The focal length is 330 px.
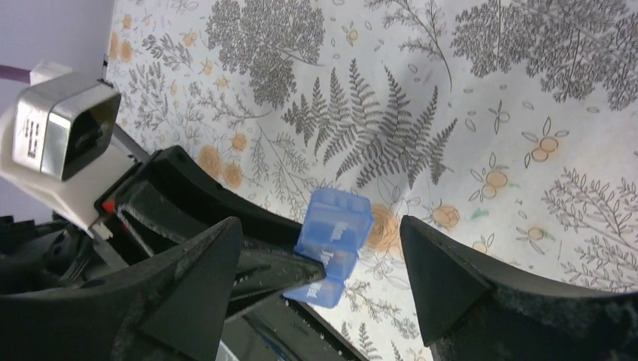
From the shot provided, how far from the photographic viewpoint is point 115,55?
18.15 inches

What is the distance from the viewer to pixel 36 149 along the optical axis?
0.475 feet

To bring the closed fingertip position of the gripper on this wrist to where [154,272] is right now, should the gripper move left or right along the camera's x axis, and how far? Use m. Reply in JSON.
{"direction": "left", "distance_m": 0.043}

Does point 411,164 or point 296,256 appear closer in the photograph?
point 296,256

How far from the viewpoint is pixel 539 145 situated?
0.206 meters

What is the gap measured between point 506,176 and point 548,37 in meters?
0.088

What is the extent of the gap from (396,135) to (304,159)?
92mm

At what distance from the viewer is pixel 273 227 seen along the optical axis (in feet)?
0.720

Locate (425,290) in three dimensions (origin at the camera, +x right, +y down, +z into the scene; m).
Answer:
(0.036, 0.037, 0.114)

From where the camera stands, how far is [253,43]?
0.321 meters

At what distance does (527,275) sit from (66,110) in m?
0.183

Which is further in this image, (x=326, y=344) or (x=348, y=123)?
(x=326, y=344)

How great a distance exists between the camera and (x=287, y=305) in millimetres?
341

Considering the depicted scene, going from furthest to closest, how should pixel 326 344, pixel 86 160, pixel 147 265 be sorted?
pixel 326 344
pixel 86 160
pixel 147 265

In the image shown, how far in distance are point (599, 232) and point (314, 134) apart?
21.6 cm

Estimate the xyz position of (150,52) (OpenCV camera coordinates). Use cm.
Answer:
(-22.0, -17.0, 41.5)

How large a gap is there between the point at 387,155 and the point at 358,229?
8.9 centimetres

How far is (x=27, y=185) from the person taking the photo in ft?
0.494

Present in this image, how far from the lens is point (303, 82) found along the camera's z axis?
29.5 centimetres

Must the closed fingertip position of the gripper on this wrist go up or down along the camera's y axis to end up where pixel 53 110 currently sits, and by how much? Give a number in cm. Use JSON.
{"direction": "up", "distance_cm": 5.0}

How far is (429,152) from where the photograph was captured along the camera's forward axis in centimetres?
24.3

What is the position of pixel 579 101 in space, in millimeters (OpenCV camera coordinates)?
(154, -50, 192)

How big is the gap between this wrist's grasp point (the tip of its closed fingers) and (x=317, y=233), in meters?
0.048

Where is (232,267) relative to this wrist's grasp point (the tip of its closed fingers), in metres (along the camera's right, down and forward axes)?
(-0.036, 0.016, -0.015)

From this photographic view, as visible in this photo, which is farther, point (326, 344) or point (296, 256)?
point (326, 344)

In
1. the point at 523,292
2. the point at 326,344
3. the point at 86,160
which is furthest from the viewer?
the point at 326,344

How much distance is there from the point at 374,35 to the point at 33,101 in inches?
8.55
